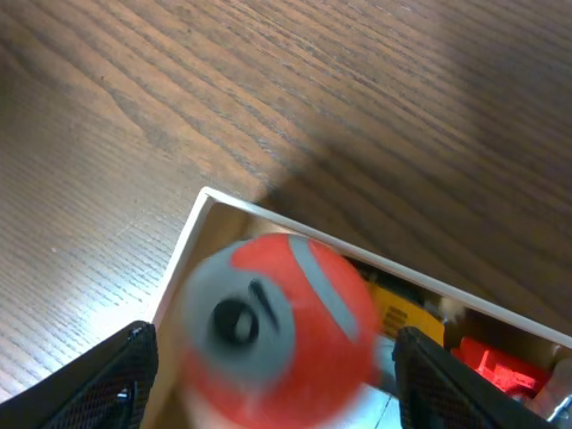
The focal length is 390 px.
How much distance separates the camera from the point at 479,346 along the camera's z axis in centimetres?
17.3

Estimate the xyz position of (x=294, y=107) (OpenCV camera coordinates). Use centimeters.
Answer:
(0.5, -6.1, 22.2)

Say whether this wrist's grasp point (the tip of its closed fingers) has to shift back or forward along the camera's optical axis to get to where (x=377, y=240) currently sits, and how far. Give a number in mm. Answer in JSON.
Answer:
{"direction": "forward", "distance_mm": 121}

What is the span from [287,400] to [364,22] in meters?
0.206

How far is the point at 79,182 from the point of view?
0.730 ft

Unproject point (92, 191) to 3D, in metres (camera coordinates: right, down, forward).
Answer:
(-0.114, -0.014, 0.222)

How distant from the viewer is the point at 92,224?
221 mm

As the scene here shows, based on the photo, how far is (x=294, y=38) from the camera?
22.4 cm

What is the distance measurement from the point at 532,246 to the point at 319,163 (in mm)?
124

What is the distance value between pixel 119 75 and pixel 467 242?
222mm

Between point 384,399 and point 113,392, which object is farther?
point 384,399

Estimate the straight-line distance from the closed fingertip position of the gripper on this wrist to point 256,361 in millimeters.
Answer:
10

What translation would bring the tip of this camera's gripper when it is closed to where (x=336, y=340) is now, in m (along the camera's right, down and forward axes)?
(0.017, -0.001, 0.008)

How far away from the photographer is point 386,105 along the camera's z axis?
220 millimetres

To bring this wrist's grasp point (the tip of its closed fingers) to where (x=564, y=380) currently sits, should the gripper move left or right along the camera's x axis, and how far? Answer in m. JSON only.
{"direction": "right", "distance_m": 0.106}

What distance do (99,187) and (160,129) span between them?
0.049 meters

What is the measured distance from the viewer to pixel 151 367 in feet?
0.317

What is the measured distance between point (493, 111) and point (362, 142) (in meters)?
0.075

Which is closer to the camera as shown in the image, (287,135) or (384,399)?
(384,399)

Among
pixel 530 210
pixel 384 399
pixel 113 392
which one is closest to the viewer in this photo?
pixel 113 392

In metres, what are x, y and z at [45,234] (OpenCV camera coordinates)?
(-0.141, 0.012, 0.221)

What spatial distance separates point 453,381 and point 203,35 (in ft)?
0.726

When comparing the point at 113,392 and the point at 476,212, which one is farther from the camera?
the point at 476,212

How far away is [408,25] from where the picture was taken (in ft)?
0.730

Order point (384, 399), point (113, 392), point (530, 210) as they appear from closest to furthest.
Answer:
point (113, 392) < point (384, 399) < point (530, 210)

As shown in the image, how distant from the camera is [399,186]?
21.8 cm

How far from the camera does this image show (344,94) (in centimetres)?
22.1
